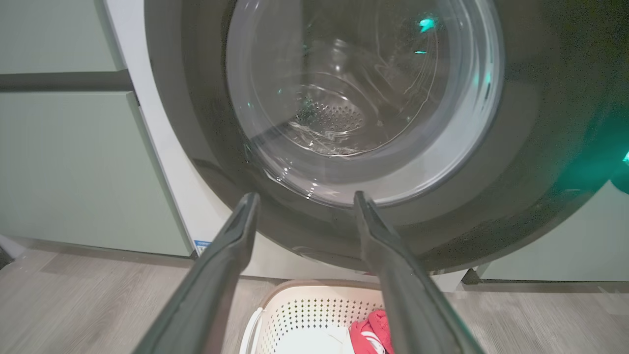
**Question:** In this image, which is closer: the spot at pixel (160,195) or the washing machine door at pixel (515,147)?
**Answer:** the washing machine door at pixel (515,147)

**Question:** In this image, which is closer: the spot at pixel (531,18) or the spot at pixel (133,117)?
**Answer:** the spot at pixel (531,18)

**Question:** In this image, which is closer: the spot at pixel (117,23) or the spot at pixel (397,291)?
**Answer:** the spot at pixel (397,291)

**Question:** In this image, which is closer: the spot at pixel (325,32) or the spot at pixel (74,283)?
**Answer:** the spot at pixel (325,32)

